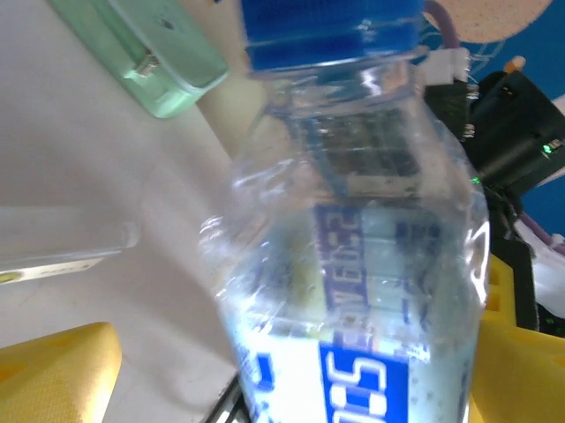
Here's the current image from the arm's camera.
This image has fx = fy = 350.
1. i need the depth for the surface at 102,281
~37.6 cm
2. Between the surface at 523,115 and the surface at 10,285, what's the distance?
~40.7 cm
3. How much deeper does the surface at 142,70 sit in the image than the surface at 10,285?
~22.4 cm
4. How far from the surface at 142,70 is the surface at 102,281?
~33.1 cm
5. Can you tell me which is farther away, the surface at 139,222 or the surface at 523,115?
The surface at 139,222
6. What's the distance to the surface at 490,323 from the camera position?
~8.6 cm
